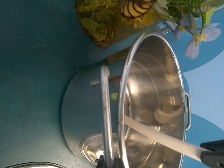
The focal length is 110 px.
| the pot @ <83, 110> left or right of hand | left |
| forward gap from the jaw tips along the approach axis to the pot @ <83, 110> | 0.080 m |
